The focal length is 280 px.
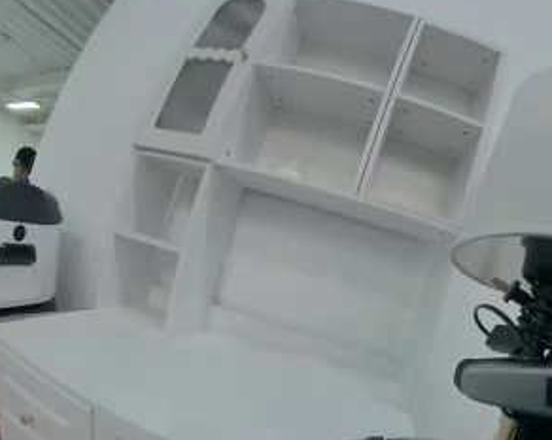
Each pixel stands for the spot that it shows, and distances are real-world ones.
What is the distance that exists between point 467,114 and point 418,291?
68.7 centimetres

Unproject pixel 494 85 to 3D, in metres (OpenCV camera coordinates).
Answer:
(0.581, -0.444, 0.680)

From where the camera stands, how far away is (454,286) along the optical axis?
60.6 centimetres

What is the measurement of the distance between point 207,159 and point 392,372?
0.875m

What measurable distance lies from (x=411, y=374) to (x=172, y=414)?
60.4 centimetres

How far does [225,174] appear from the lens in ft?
3.073

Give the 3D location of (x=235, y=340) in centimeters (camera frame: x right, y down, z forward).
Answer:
(-15.4, 39.2, 94.0)

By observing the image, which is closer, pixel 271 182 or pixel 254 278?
pixel 271 182

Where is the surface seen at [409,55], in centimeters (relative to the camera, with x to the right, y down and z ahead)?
(34.0, -50.5, 76.9)

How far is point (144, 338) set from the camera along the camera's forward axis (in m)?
0.777

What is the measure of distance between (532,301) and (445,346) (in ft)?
1.869

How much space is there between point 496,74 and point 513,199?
2.858 ft

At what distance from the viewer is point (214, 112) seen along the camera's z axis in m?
0.872

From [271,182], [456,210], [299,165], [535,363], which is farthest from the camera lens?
[299,165]

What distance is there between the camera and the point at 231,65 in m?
0.898

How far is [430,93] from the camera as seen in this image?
3.155 ft

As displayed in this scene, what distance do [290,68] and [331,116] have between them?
0.235 metres

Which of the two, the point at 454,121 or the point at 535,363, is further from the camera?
the point at 454,121

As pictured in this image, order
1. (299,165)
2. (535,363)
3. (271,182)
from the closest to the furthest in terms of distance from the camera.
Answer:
1. (535,363)
2. (271,182)
3. (299,165)

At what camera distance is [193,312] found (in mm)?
919

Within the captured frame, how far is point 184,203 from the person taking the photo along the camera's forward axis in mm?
1141

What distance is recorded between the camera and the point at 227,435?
43.9cm

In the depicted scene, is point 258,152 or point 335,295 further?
point 258,152
